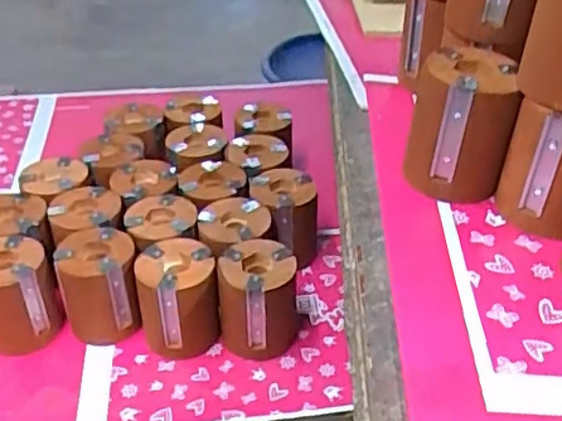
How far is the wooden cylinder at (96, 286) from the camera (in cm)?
74.7
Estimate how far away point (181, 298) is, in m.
0.695
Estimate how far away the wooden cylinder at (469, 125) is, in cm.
56.4
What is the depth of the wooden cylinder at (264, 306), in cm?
73.2
